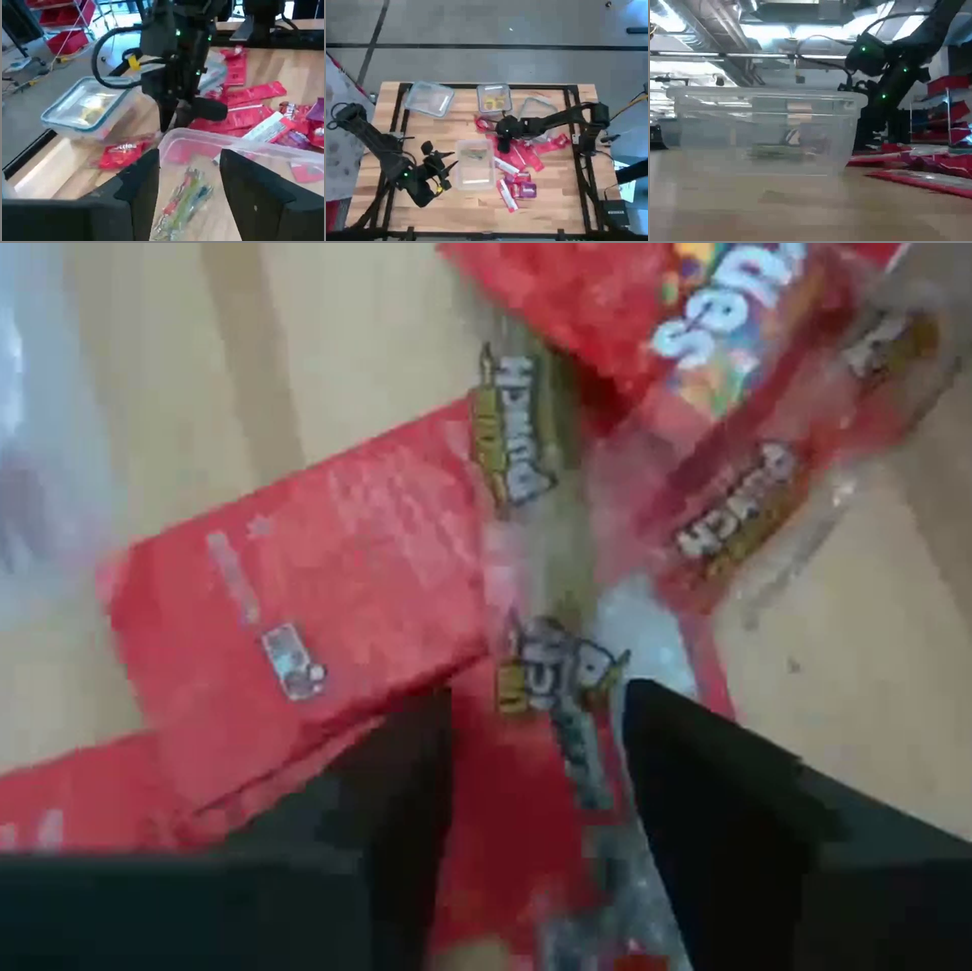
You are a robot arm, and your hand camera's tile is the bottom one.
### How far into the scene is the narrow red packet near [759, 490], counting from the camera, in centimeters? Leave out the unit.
11.0

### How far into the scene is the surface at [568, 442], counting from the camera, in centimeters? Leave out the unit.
11.0

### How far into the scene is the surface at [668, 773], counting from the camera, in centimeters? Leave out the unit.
8.8

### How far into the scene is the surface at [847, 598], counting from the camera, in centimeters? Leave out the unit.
10.9

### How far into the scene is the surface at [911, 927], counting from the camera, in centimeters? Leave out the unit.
4.7

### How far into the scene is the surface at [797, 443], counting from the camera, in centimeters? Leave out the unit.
11.2

